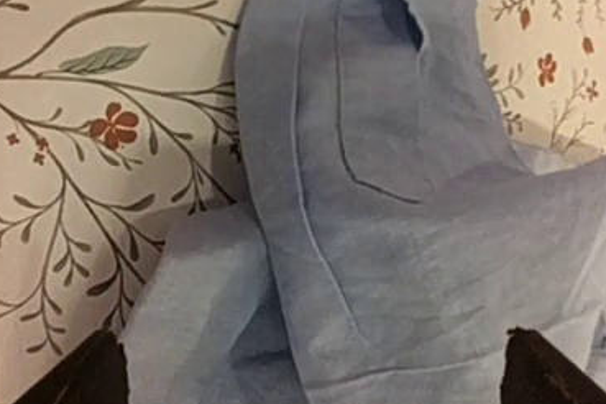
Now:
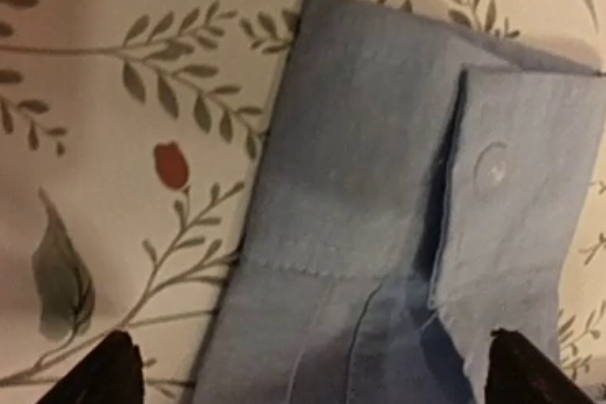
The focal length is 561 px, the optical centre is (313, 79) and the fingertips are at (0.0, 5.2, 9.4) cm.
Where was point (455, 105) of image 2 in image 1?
out of view
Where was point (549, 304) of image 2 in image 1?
[470, 28]
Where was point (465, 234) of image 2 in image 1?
out of view
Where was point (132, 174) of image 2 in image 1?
out of view
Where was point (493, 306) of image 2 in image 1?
[430, 13]
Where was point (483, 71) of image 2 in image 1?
out of view
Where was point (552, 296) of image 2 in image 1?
[472, 26]
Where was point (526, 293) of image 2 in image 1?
[451, 11]
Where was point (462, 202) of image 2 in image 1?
out of view
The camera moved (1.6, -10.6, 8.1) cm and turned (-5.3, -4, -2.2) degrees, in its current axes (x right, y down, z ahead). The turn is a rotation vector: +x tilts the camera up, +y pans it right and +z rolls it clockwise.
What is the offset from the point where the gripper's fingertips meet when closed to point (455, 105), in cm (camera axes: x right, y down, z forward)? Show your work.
In image 1: out of view, so can't triangulate
Depth ≈ 11.2 cm
Right of the camera = (x - centre x) × depth / focal length = (455 - 313) × 11.2 / 561 = 2.8 cm
Down from the camera = (y - centre y) × depth / focal length = (105 - 79) × 11.2 / 561 = 0.5 cm
From the fingertips = (right, down, depth) - fingertips = (2.8, 0.5, 11.2) - (0.0, 5.2, 9.4) = (2.8, -4.7, 1.8) cm
Between the fingers? no
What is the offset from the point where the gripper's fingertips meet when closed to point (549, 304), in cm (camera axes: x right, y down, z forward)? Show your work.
In image 1: (470, 28)
Lens distortion: too large to triangulate
Depth ≈ 14.5 cm
Right of the camera ≈ 6.9 cm
Down from the camera ≈ 6.6 cm
From the fingertips = (right, down, depth) - fingertips = (6.9, 6.6, 14.5) - (0.0, 5.2, 9.4) = (6.9, 1.4, 5.1) cm
Between the fingers? no
